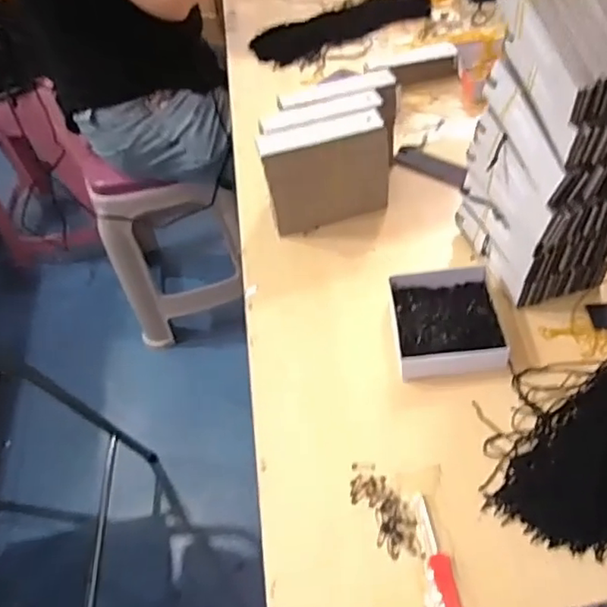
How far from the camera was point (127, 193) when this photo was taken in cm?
130.0

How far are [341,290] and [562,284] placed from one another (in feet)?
0.71

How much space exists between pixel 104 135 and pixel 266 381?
79.7cm

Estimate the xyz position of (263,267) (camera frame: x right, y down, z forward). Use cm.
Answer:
(-3.5, -3.5, 61.9)

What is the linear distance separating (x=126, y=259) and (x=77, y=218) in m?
0.51

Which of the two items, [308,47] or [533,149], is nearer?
[533,149]

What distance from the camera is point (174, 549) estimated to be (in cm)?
118.2

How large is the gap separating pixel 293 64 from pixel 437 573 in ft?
2.44

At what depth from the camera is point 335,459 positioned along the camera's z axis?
0.46 meters

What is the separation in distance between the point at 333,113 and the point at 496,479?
39.8 cm

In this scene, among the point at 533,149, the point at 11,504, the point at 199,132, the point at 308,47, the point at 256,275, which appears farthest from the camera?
the point at 11,504

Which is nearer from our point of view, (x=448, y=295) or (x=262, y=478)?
(x=262, y=478)

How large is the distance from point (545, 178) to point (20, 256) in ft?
5.38

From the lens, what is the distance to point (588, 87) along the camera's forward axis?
0.34 meters

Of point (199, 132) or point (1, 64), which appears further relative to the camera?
point (1, 64)

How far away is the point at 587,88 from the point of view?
34.6 centimetres

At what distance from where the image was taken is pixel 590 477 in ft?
1.30

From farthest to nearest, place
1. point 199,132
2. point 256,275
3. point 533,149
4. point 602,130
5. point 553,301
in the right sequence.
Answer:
point 199,132 > point 256,275 > point 553,301 > point 533,149 > point 602,130

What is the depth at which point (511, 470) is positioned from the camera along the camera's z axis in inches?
16.55

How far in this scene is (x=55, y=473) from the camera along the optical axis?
1.39 metres

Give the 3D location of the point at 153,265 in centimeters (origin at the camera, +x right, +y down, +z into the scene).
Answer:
(-38.9, -9.7, 167.9)

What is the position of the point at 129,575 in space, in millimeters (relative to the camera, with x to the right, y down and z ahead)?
(-311, 507, 1108)

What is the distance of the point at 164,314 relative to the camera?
1462 millimetres
